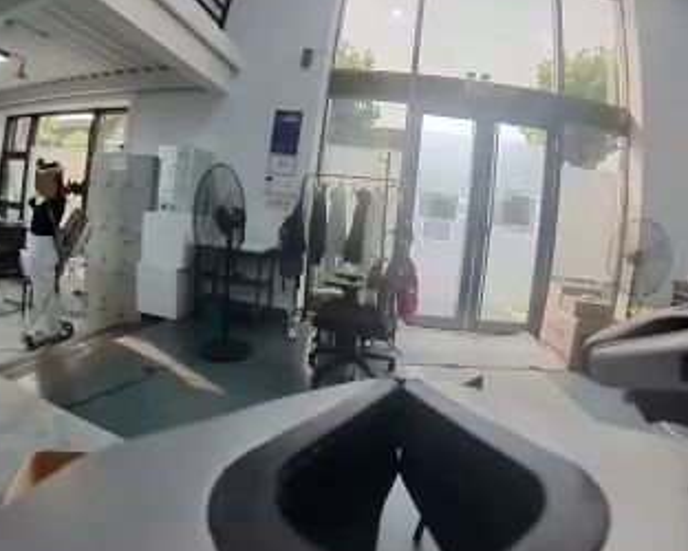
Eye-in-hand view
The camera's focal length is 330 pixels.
The 3D distance between point <186, 192> and point <556, 161> comes to 3.93 m.
From the viewpoint of this photo, point <556, 161> is 3.00 m away.
Along the camera's viewing axis, point <186, 192> is 3.23 m out.
From where the picture was taken, point <417, 234> is about 3.40 m away.
The estimated depth of point <497, 20> from the camera is 2.85 m.
Point <254, 188> appears at a camera distance of 3.38 m.
